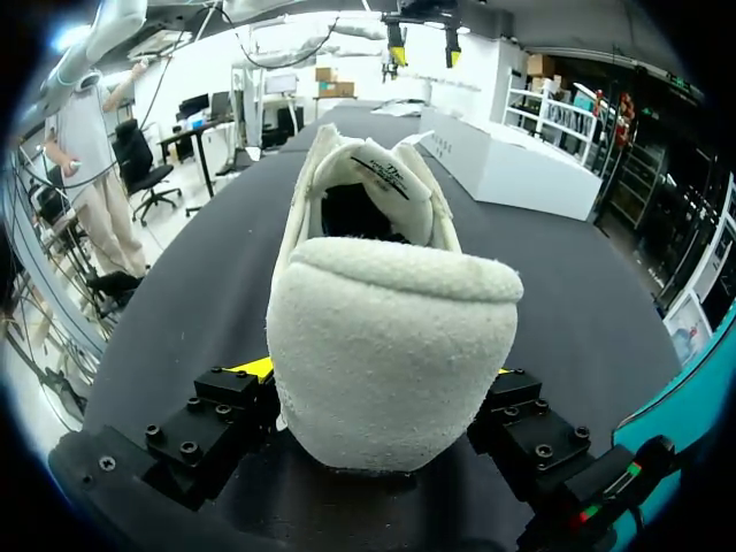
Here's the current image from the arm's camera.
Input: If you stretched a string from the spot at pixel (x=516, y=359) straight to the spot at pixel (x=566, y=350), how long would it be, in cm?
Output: Straight line: 5.7 centimetres.
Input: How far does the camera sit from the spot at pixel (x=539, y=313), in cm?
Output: Close to 17.2 centimetres.
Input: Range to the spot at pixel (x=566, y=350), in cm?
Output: Around 14.3 centimetres.
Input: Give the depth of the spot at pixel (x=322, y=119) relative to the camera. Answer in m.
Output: 0.857 metres, roughly.
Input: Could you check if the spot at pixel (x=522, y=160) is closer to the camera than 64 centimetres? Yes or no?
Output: yes
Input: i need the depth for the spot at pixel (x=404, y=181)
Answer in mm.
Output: I'd say 96 millimetres.
